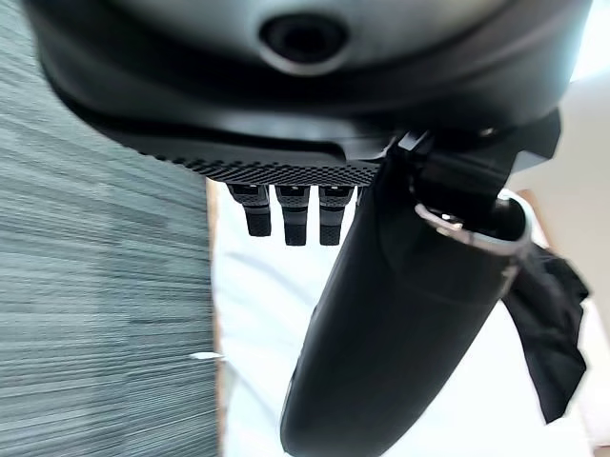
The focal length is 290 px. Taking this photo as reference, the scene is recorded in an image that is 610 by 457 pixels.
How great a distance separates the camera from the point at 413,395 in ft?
0.23

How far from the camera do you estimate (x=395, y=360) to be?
0.07 m

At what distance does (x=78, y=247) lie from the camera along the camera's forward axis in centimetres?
55.3

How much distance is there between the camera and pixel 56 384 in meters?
0.47

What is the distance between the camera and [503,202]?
0.211ft

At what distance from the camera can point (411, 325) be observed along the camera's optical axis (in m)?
0.06

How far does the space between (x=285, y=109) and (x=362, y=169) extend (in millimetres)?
29

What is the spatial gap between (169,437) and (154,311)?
0.25m

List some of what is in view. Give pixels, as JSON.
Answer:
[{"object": "black garment", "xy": [558, 324]}]

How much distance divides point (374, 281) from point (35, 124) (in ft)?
2.55

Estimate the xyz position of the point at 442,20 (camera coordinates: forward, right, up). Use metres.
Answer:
(0.042, 0.018, 0.032)

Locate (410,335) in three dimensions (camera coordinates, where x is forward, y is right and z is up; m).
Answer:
(0.063, 0.020, -0.021)

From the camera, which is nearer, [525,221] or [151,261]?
[525,221]

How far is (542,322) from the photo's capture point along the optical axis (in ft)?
0.56

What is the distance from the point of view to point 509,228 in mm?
61

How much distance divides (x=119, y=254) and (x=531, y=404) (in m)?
0.70

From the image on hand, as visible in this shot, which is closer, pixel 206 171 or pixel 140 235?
pixel 206 171
